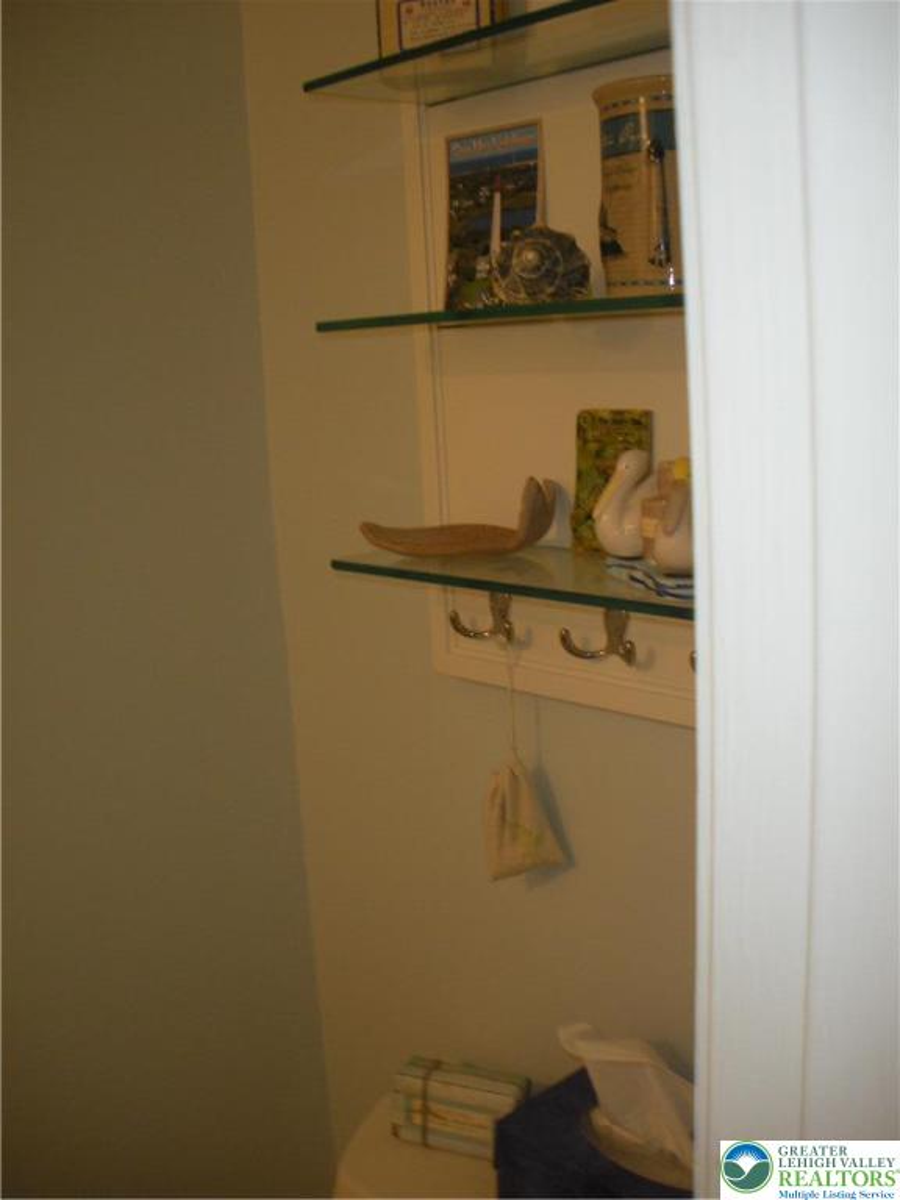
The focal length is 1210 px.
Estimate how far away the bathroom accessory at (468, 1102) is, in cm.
125.3
